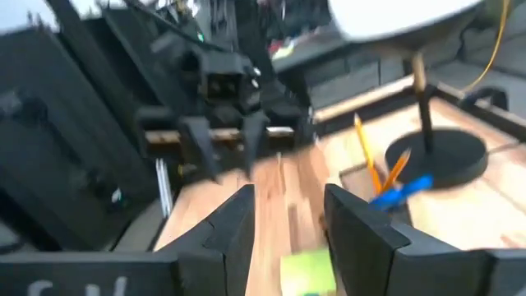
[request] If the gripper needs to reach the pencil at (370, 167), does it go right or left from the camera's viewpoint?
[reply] right
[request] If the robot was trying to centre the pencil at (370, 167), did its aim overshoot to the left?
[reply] yes
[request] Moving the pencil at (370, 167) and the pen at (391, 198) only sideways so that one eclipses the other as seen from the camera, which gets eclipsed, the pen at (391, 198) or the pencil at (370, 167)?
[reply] the pencil
